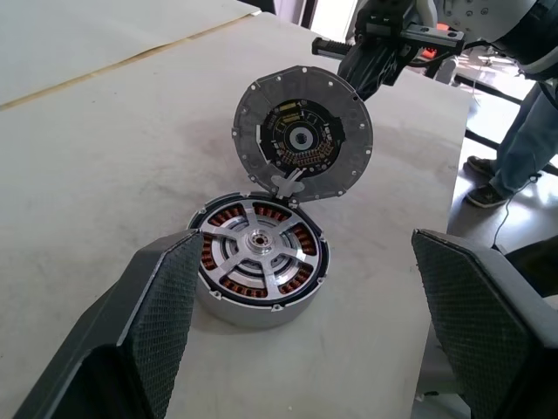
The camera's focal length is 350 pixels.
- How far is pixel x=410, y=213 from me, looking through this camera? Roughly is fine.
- 12 inches
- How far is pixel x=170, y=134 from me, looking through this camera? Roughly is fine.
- 12 inches
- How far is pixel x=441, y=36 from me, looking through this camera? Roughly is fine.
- 9 inches
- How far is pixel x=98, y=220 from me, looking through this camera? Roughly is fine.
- 9 inches
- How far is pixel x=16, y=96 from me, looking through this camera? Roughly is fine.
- 12 inches
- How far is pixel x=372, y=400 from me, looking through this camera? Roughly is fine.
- 8 inches
